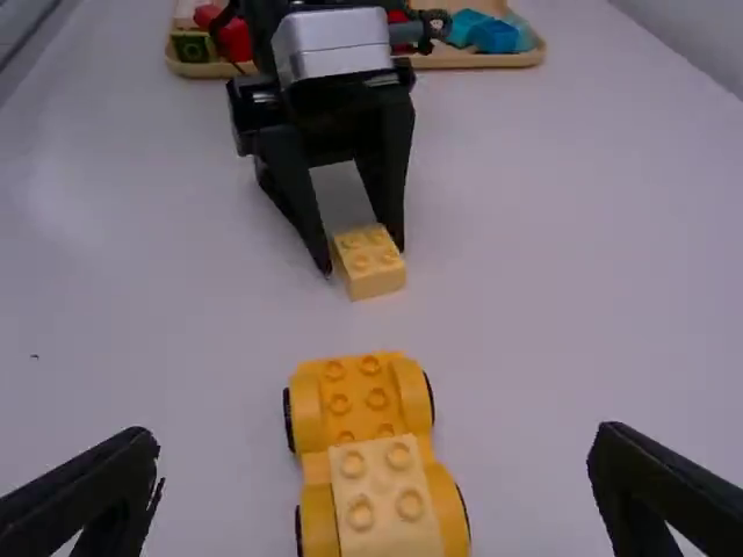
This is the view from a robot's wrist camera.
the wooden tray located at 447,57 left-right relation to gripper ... Right.
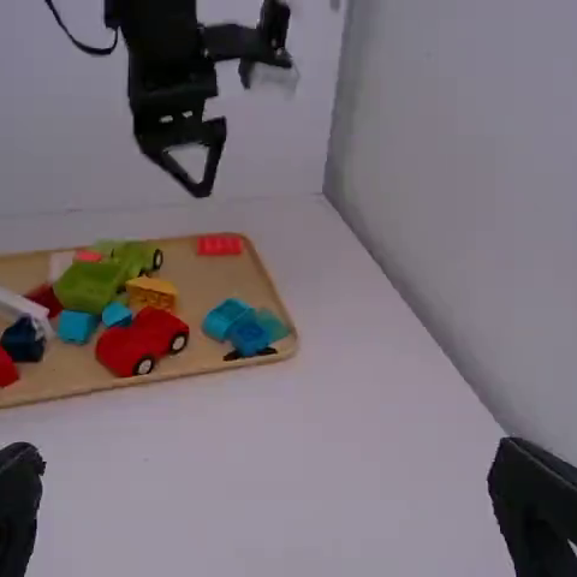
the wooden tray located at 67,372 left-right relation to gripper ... Left.
